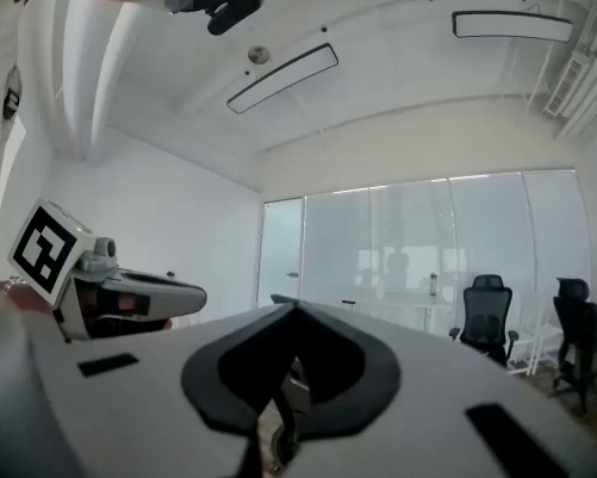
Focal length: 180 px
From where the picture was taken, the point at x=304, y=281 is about 9 ft away.
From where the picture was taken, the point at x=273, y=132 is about 9 ft away.
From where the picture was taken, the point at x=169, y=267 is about 7 ft away.
